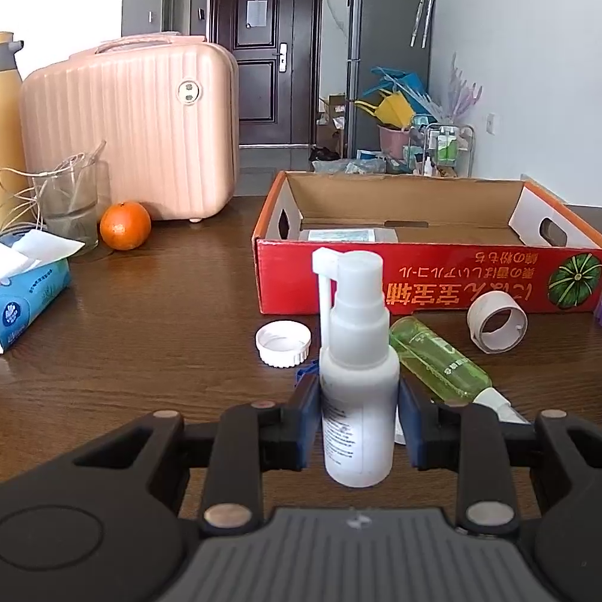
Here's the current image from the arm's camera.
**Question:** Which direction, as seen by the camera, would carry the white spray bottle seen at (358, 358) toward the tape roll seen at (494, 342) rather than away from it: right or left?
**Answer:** right

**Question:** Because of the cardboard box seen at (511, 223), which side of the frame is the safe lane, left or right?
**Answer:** left

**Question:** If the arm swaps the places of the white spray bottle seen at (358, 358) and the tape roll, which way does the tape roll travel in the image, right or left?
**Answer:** left

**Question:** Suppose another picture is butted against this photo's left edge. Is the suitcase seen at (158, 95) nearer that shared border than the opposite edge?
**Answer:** yes

